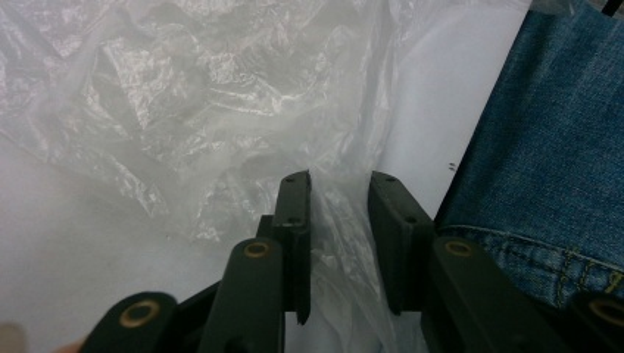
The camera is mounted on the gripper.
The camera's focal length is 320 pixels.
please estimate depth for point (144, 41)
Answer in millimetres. 111mm.
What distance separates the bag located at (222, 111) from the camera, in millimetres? 106mm.
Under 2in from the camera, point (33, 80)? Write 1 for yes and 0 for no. 0
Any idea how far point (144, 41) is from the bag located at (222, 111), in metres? 0.039m.
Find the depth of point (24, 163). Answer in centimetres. 11.4cm.
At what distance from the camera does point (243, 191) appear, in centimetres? 9.8cm.
